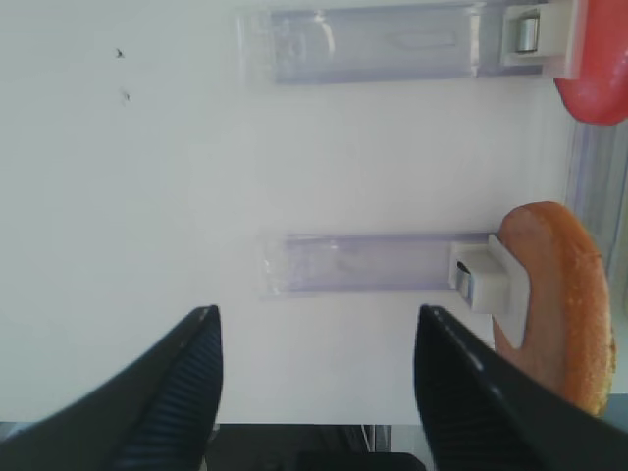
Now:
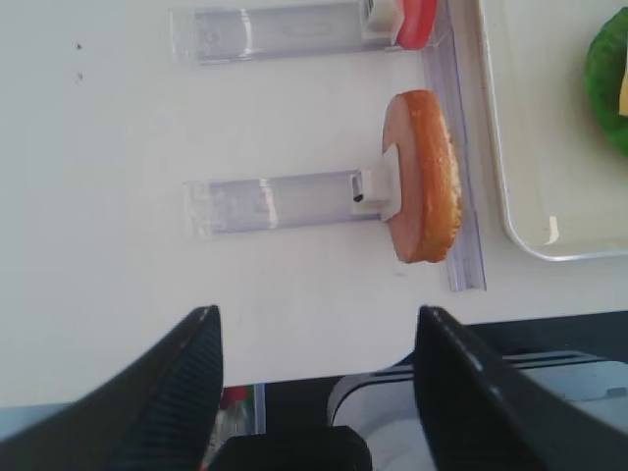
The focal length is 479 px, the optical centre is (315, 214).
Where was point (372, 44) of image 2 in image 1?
[514, 70]
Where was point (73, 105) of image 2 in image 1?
[121, 135]
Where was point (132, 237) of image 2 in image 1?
[201, 289]
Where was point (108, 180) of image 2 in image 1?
[170, 226]
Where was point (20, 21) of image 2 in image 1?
[39, 15]
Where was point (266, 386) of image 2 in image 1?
[336, 429]
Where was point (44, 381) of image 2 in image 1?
hidden
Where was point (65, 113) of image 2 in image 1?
[113, 145]
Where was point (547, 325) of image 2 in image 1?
out of view
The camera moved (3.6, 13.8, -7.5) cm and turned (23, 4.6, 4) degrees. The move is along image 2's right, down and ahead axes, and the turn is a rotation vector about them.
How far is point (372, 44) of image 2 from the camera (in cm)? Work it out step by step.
Match in image 1: (514, 70)
Lens distortion: small
Corrected for the turn = (514, 70) rotated by (-23, -4.6, -4) degrees = (460, 257)
Shift in y = 257 − 44 = 213 px
Pixels from centre = 257 − 214 = 43 px
Depth = (focal length × move down − pixels from centre × move ahead) / shift = (479 × 13.8 − 43 × (-7.5)) / 213 = (6610.2 − (-322.5)) / 213 = 6932.7 / 213 = 32.5 cm
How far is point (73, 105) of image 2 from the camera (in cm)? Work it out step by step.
Match in image 1: (121, 135)
Lens distortion: small
Corrected for the turn = (121, 135) rotated by (-23, -4.6, -4) degrees = (71, 347)
Shift in y = 347 − 105 = 242 px
Pixels from centre = 347 − 214 = 133 px
Depth = (focal length × move down − pixels from centre × move ahead) / shift = (479 × 13.8 − 133 × (-7.5)) / 242 = (6610.2 − (-997.5)) / 242 = 7607.7 / 242 = 31.4 cm
